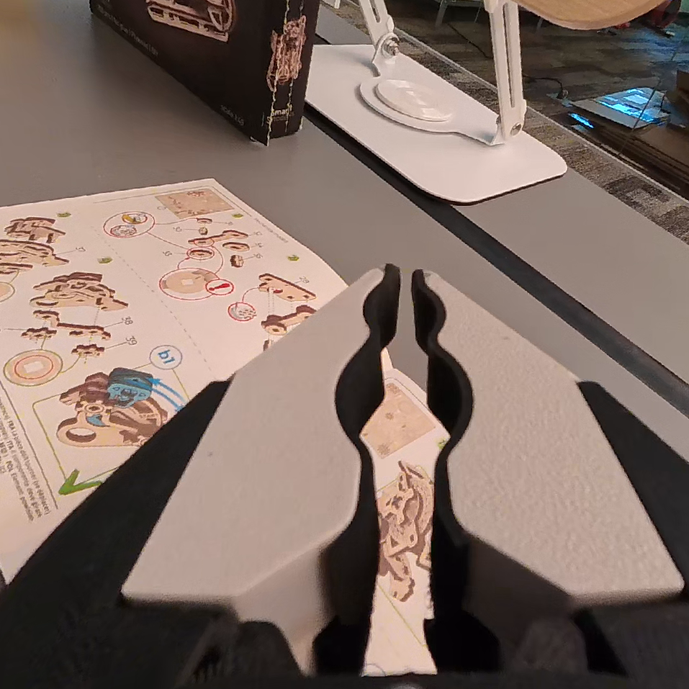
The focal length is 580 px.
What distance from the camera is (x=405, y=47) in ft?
9.402

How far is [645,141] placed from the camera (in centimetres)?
243.9

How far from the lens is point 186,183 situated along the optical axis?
306 millimetres

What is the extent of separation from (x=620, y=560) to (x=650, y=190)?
2706 millimetres

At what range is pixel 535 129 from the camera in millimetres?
2535

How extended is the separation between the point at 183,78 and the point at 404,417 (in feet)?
0.925

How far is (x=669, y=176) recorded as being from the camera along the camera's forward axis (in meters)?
2.477

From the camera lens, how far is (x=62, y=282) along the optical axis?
225 millimetres

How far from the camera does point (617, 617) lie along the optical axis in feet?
0.198

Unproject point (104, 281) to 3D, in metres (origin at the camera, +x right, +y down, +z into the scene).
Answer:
(-0.086, -0.024, 0.228)

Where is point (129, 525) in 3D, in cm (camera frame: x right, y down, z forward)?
(-2.6, 2.2, 7.7)

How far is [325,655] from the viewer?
16.0 centimetres

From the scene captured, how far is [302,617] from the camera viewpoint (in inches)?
2.85

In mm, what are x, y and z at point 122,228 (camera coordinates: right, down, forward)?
(-93, -51, 262)
